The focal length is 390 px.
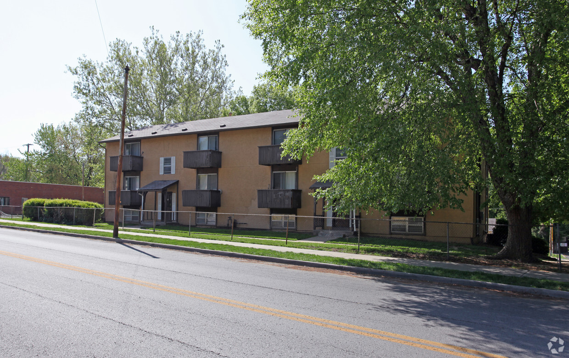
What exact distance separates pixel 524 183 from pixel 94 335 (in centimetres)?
1145

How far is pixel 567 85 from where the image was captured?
11805 millimetres

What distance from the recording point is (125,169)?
31.7m

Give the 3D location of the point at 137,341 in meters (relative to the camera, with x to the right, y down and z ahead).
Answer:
(-1.84, 2.04, 4.88)

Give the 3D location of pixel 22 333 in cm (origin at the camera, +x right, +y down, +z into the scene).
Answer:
(-348, 205, 518)

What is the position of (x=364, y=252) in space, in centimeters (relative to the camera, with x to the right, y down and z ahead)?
(306, 280, 1489)

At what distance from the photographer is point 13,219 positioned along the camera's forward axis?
31438 mm

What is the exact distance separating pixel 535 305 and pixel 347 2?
984 centimetres

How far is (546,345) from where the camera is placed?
518 centimetres

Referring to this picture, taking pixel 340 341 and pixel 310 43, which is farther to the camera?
pixel 310 43

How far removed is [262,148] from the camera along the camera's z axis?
25531 millimetres

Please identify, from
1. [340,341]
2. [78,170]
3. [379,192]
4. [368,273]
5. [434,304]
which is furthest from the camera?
[78,170]

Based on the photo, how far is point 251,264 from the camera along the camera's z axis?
484 inches

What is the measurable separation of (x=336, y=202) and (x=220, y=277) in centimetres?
791

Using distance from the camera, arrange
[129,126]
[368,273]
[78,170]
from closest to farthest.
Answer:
[368,273]
[129,126]
[78,170]

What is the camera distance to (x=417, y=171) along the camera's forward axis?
1125 centimetres

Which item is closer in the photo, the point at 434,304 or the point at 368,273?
the point at 434,304

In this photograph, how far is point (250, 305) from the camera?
6.77 metres

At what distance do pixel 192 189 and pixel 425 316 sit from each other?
24422mm

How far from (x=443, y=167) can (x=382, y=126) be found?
7.06ft

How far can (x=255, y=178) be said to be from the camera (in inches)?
1050

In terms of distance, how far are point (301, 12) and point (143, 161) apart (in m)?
22.9

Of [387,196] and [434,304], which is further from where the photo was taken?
[387,196]
